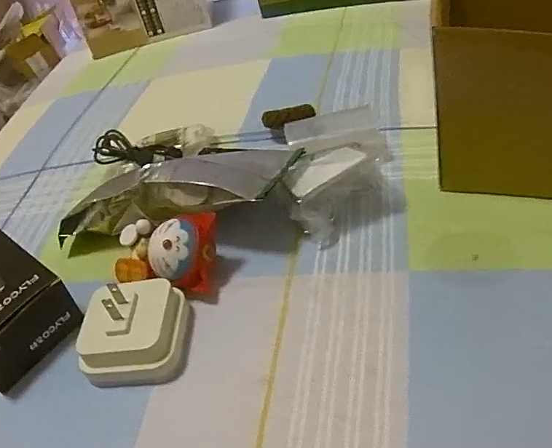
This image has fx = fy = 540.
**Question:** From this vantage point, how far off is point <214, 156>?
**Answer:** It's roughly 376 millimeters from the lens.

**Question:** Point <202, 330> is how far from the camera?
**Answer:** 312 millimeters.

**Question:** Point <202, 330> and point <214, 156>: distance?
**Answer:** About 127 millimeters.

